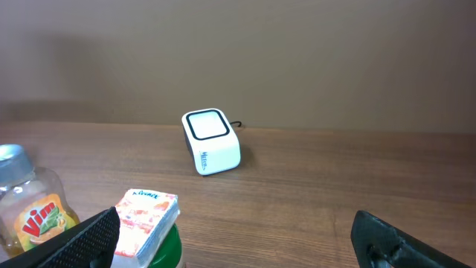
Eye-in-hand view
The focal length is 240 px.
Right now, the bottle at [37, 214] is 0.242 m from the gripper tips.
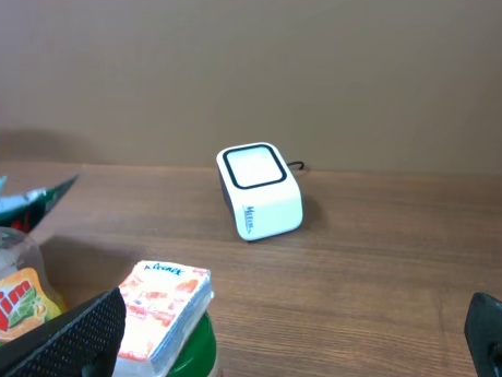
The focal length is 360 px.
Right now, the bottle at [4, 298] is 0.242 m from the gripper tips.
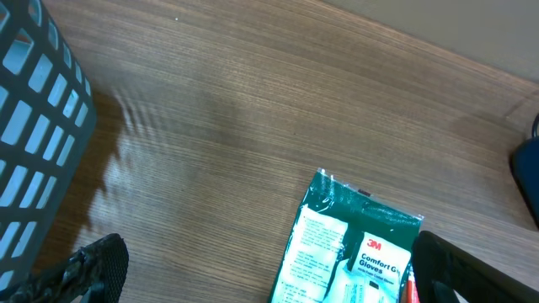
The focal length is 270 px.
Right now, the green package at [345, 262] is 0.218 m from the gripper tips.
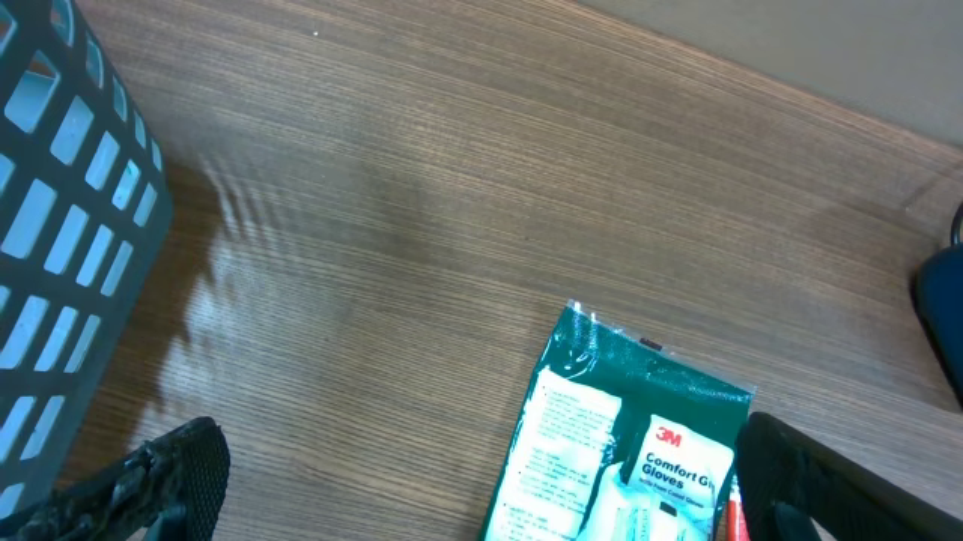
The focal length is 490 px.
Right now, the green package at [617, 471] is 0.218 m from the gripper tips.
